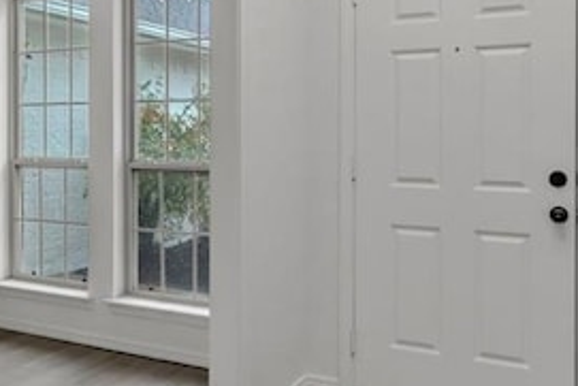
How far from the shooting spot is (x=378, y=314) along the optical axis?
297 centimetres

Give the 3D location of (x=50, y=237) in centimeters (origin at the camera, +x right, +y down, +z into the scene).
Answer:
(-155, 28, 400)

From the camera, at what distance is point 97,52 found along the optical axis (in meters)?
3.51

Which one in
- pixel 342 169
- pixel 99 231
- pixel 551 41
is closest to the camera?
pixel 551 41

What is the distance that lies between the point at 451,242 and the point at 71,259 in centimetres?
241

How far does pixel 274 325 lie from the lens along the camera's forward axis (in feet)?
9.20

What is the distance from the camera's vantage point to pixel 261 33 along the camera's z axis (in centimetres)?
259

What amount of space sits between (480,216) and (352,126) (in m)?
0.72

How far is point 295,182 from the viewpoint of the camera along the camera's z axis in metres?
2.93

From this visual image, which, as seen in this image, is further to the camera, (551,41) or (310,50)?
(310,50)

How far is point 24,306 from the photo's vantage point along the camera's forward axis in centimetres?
392

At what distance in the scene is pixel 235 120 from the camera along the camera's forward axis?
8.07ft

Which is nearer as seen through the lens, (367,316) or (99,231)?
(367,316)

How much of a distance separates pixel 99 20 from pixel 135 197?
1066 millimetres

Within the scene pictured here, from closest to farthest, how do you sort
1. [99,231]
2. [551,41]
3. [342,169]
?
[551,41], [342,169], [99,231]

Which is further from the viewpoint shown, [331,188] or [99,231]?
[99,231]

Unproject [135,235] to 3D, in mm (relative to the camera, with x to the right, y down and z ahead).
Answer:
(-921, 242, 3685)

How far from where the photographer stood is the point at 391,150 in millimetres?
2860

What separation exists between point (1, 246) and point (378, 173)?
2.59 metres

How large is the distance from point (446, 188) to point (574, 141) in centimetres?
56

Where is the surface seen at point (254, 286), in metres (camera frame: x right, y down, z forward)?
(-0.14, 0.39, 2.62)

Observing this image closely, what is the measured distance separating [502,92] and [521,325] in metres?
1.01

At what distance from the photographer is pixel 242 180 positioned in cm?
249
